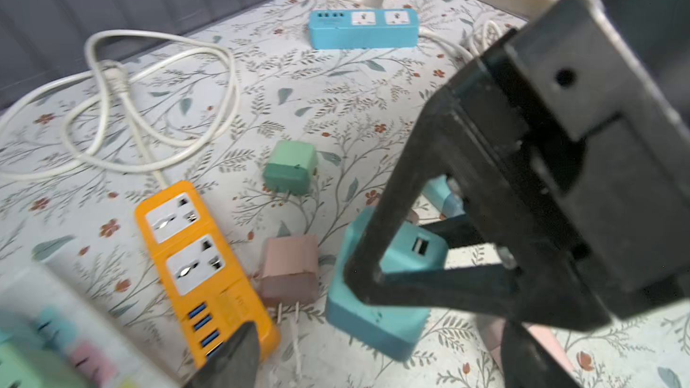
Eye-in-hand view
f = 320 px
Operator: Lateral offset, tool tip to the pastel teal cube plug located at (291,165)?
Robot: Left 83 mm.
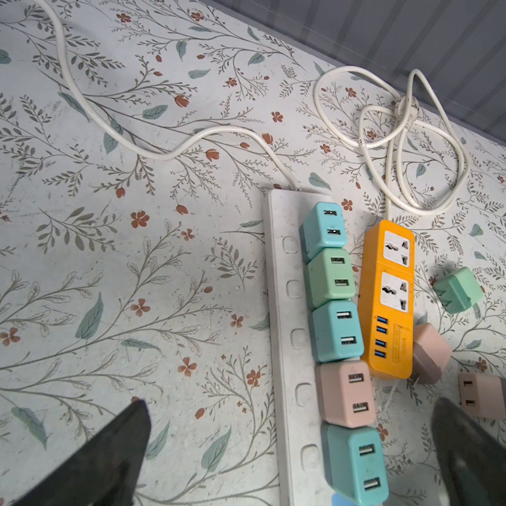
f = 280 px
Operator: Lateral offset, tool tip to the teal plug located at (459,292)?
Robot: Right 203 mm.
